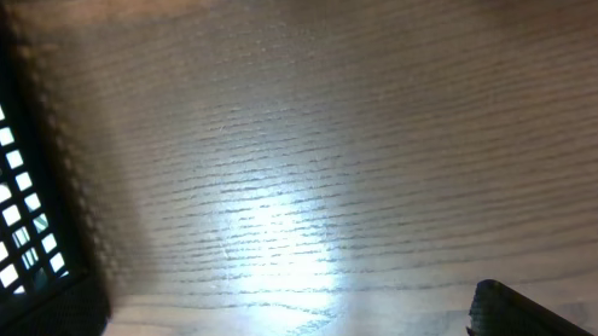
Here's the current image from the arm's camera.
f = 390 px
Work out how far the spot at pixel x=500, y=229 is from the camera's viewpoint. Use a full sentence.
The z-distance from the camera to the spot at pixel x=500, y=229 is 7.9 inches.
In this picture, how far from the camera is the spot at pixel x=358, y=77? Use a full sentence.
In this image, the depth of the spot at pixel x=358, y=77 is roughly 7.3 inches.
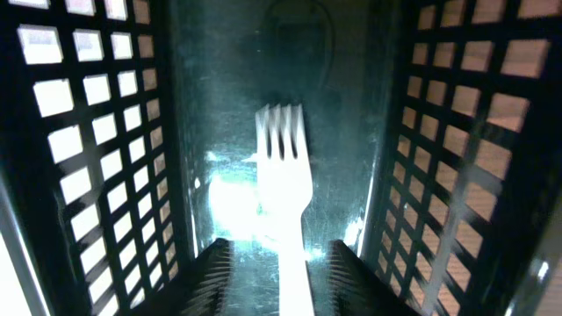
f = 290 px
Work out how far the spot at pixel x=189, y=144 is from the camera's viewpoint. Use a full sentence.
The z-distance from the camera to the spot at pixel x=189, y=144 is 5.7 inches.
In this picture, how far from the camera is the spot at pixel x=63, y=218? Use a full sentence.
In this image, the depth of the spot at pixel x=63, y=218 is roughly 3.0 inches.
